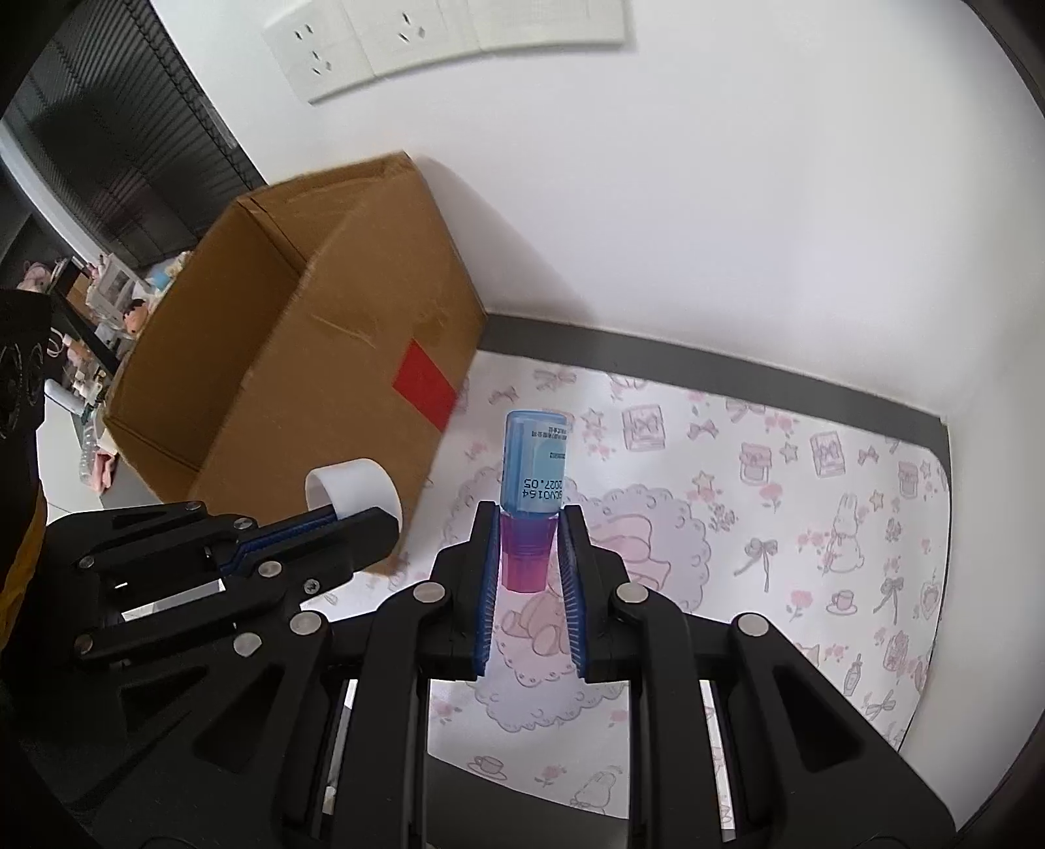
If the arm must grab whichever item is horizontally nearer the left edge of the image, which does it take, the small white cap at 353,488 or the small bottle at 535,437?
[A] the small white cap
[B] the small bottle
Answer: A
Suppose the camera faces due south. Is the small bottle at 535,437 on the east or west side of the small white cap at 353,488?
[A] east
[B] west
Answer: B
